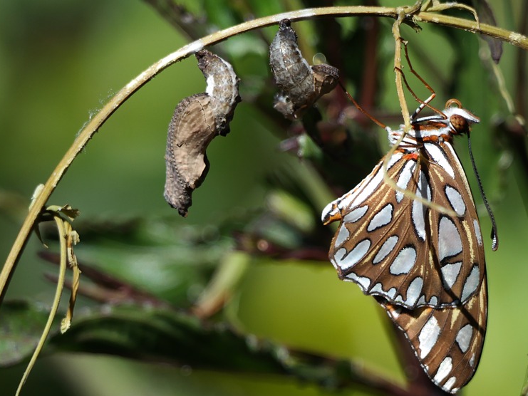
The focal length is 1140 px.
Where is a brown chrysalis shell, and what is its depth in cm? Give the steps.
Pixel: (198, 129)
Opposite edges: (172, 206), (221, 58)
Span in the image = sqrt((221 - 172)^2 + (206 - 58)^2) = 156 px
Real span: about 2.0 cm
Distance from the camera = focal length * real span / span in the image = 1140 * 2.0 / 156 = 14.6 cm
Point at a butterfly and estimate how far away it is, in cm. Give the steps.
Pixel: (420, 244)
Opposite edges: (400, 127), (444, 389)
Span in the image = sqrt((444 - 400)^2 + (389 - 127)^2) = 266 px
Real span: about 4.0 cm
Distance from the camera = focal length * real span / span in the image = 1140 * 4.0 / 266 = 17.1 cm
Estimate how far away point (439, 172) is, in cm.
17.2
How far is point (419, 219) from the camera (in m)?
0.172
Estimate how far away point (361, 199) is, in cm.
17.0
